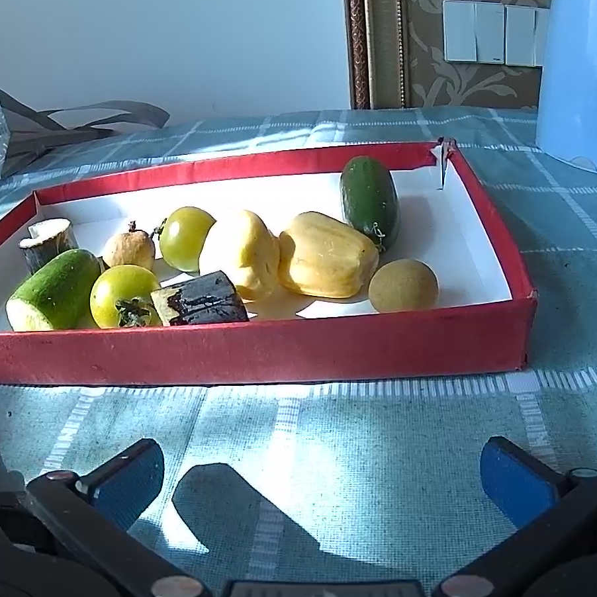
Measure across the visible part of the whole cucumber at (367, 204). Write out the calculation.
True span ~ 3.1 cm
Endpoints: (342, 207), (398, 201)
Span in pixels = sqrt((398 - 342)**2 + (207 - 201)**2) = 56 px
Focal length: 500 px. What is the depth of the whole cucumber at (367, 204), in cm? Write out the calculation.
Distance from the camera = focal length * true span / span in pixels = 500 * 3.1 / 56 = 27.7 cm
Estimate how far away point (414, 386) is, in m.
0.189
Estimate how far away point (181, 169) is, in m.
0.331
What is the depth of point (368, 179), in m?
0.273
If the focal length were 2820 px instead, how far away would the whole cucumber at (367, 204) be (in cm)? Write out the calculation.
Distance from the camera = focal length * true span / span in pixels = 2820 * 3.1 / 56 = 156.1 cm
